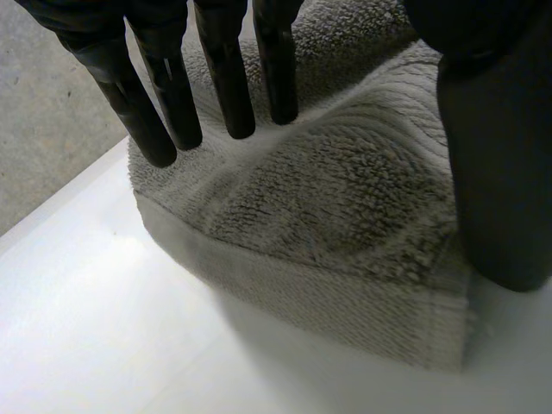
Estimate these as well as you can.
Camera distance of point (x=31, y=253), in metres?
0.319
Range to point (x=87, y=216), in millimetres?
309
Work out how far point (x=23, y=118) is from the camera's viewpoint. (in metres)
0.502
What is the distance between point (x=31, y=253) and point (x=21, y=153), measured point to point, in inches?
11.0
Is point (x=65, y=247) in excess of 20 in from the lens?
no
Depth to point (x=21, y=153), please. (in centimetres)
51.3
